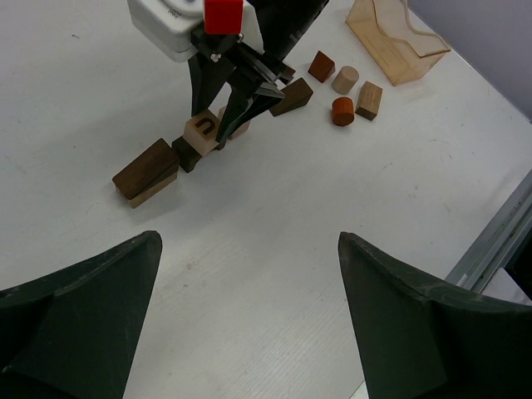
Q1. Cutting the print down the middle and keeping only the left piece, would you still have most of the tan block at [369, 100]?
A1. No

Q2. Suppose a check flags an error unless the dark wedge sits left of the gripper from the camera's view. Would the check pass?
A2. No

